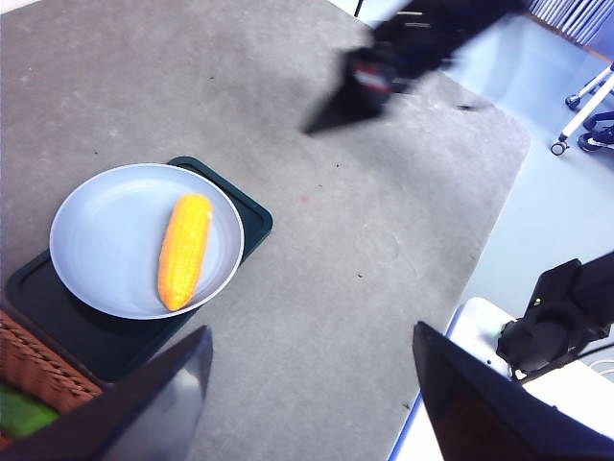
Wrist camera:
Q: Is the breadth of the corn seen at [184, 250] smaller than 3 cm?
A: nope
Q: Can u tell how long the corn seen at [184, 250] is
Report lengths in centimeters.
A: 13.9
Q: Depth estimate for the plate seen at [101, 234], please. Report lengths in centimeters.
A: 50.4
